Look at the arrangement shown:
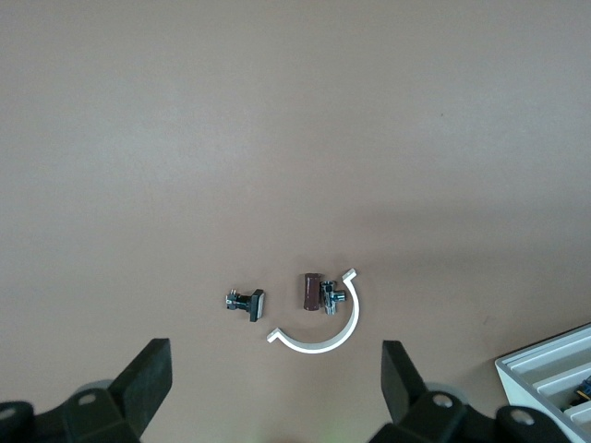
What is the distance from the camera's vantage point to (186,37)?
0.579 meters

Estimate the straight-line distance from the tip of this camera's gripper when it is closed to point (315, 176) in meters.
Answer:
0.477

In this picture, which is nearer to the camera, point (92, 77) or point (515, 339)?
point (92, 77)

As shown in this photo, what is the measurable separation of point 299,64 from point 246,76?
91 mm

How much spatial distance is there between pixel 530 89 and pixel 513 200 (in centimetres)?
18.8

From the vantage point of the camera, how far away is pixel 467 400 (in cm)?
68.5

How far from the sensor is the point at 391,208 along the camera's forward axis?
0.627m

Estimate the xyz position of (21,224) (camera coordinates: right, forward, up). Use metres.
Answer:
(-0.485, 0.621, 0.001)

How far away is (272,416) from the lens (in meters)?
0.683

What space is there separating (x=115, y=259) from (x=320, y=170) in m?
0.396

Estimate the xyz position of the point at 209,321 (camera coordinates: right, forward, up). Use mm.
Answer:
(-163, 653, -176)

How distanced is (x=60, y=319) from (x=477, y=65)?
859mm

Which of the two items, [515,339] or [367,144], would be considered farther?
[515,339]

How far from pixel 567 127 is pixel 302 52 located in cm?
47.1

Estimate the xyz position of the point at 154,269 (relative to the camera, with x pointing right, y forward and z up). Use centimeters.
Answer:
(-25.7, 63.7, -8.0)

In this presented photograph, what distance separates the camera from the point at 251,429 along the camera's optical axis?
0.687 metres

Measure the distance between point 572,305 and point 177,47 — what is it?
838 millimetres

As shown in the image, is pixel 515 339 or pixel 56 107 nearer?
pixel 56 107

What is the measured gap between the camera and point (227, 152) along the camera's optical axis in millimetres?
608

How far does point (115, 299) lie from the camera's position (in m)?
0.645

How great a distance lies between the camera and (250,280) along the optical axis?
0.642 metres

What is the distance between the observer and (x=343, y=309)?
65.3cm

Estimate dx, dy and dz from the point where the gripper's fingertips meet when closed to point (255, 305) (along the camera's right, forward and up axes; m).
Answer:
(-0.064, 0.457, -0.078)

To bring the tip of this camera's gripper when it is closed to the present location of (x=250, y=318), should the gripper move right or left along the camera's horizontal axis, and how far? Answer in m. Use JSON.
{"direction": "left", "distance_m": 0.073}

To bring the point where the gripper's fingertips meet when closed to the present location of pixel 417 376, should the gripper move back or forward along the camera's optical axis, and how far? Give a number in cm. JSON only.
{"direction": "back", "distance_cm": 4.3}
